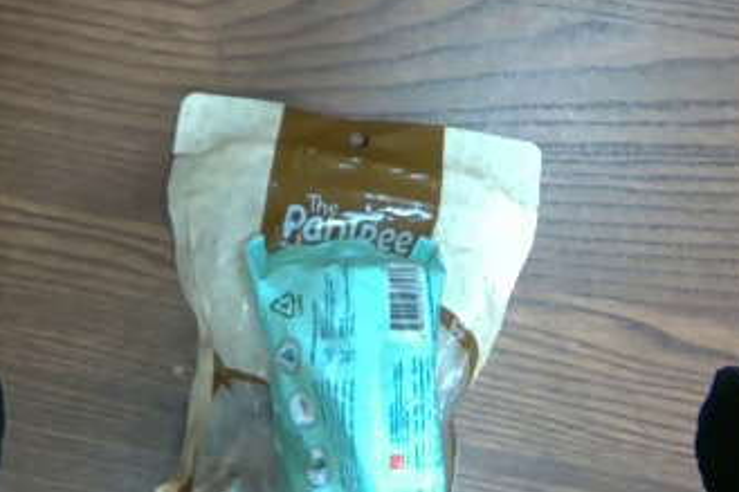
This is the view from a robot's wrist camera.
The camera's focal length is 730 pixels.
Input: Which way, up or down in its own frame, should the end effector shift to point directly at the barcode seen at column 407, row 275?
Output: down
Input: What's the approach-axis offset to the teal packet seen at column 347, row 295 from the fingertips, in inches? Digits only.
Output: 5.7
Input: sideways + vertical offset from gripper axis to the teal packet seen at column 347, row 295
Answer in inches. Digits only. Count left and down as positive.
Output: -0.1, 3.7
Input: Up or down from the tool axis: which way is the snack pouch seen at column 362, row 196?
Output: down
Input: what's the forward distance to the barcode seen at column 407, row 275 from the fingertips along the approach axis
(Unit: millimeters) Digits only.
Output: 155
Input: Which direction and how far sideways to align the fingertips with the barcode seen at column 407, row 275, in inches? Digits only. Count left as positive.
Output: -1.0
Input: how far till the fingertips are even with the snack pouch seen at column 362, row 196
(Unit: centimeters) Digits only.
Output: 18.1
